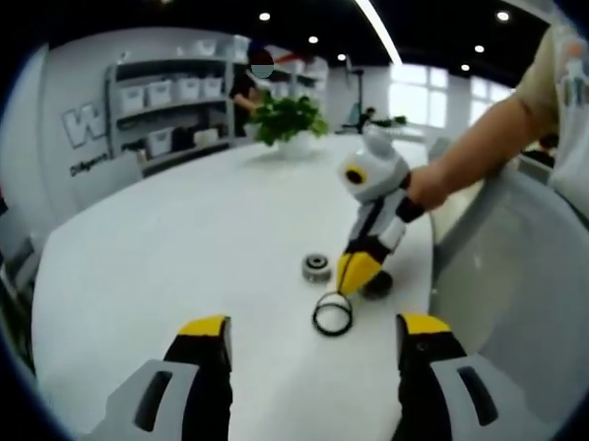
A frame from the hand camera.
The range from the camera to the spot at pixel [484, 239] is 210 millimetres.
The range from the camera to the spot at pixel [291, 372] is 163 millimetres.
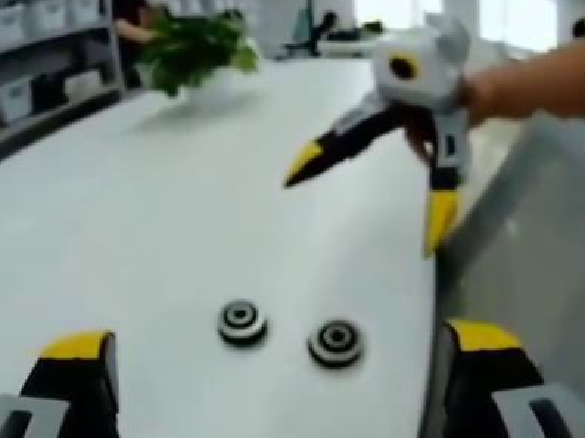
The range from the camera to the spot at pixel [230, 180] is 489 millimetres.
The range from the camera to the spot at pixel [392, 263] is 323 millimetres.
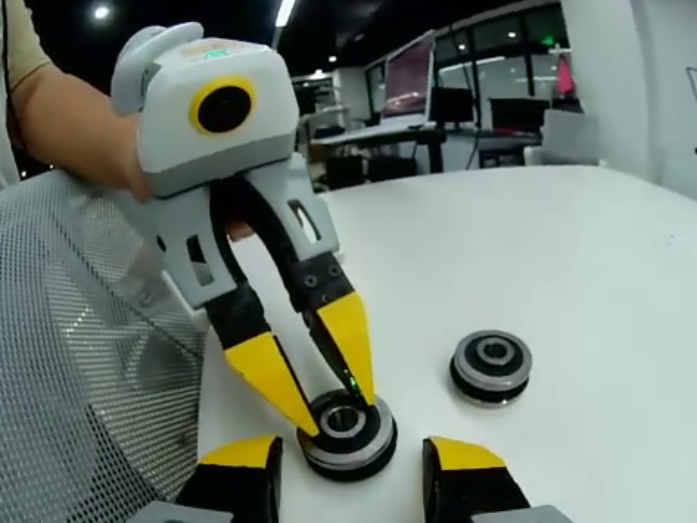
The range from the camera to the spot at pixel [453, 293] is 226 millimetres.
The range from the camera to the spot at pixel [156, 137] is 100 millimetres.
